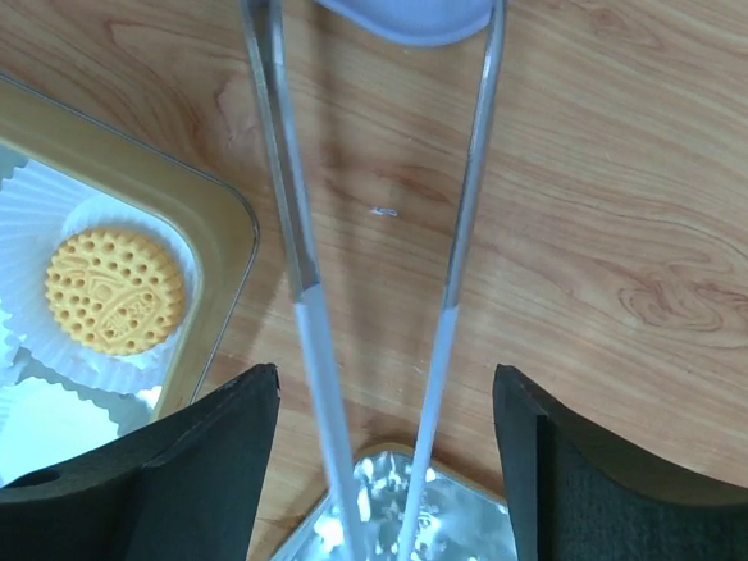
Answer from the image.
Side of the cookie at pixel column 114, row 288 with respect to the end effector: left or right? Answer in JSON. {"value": "left"}
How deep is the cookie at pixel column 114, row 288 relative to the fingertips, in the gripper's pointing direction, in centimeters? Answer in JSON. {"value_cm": 5.0}
